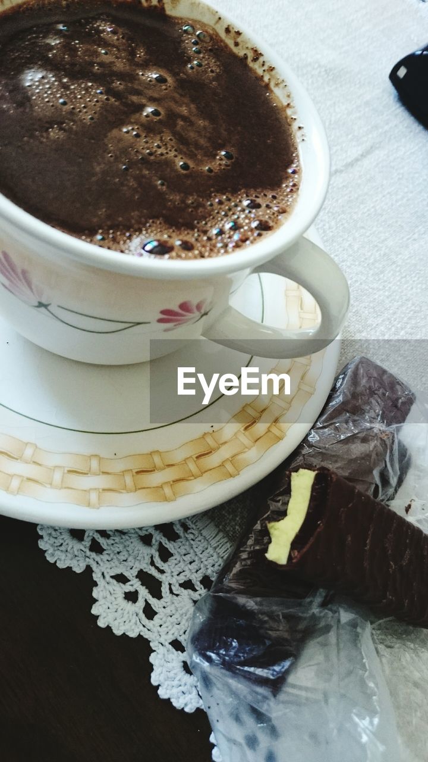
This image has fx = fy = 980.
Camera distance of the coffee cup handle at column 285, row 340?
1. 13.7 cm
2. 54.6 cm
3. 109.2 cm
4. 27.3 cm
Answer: 4
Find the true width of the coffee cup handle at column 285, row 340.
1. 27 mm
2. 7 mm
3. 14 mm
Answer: 1
